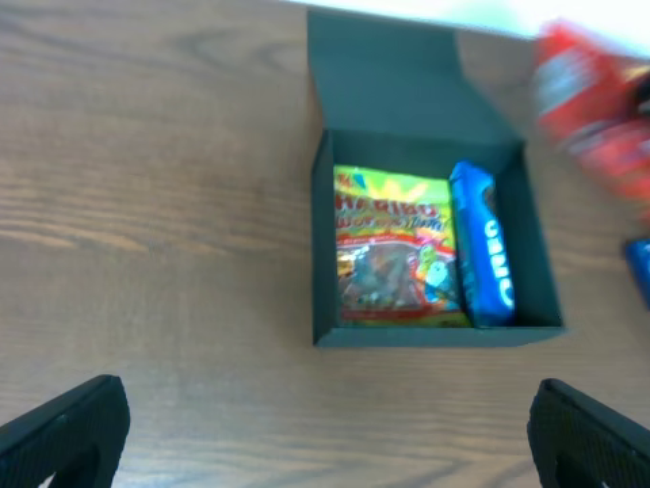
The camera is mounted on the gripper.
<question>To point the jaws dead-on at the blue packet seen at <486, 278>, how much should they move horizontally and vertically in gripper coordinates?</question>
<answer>Right by 0.148 m; down by 0.133 m</answer>
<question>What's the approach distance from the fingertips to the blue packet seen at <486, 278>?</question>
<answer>0.278 m</answer>
